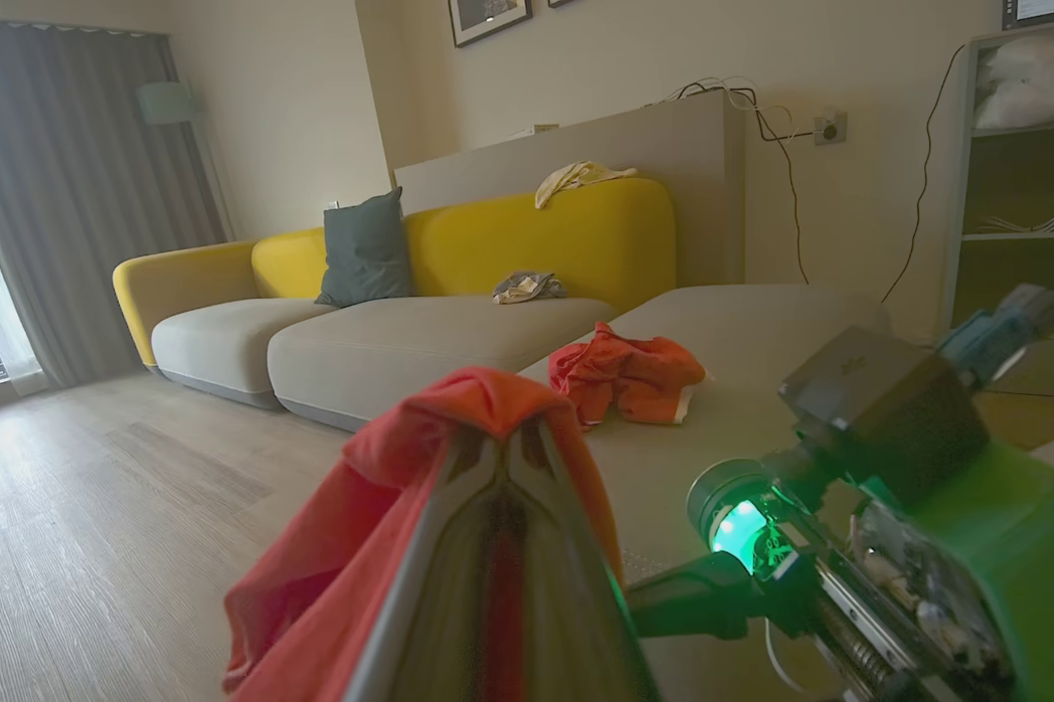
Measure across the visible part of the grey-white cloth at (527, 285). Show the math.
True size: about 18.8 cm
Edge pixels: (495, 289), (560, 282)
Size in the image = sqrt((560 - 495)^2 + (289 - 282)^2) = 65 px
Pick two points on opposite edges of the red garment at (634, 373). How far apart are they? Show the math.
True size: about 19.2 cm
Edge pixels: (549, 375), (705, 372)
Size in the image = sqrt((705 - 549)^2 + (375 - 372)^2) = 156 px
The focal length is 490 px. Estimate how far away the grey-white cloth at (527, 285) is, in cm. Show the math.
Depth = focal length * true size / size in the image = 490 * 18.8 / 65 = 141.7 cm
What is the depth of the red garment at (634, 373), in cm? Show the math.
Depth = focal length * true size / size in the image = 490 * 19.2 / 156 = 60.3 cm
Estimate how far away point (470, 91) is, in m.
2.20
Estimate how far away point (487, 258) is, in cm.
168.9
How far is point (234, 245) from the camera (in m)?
2.65
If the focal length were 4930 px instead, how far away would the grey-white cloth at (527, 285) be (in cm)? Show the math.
Depth = focal length * true size / size in the image = 4930 * 18.8 / 65 = 1425.9 cm
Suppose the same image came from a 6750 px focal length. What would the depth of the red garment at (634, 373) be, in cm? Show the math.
Depth = focal length * true size / size in the image = 6750 * 19.2 / 156 = 830.8 cm
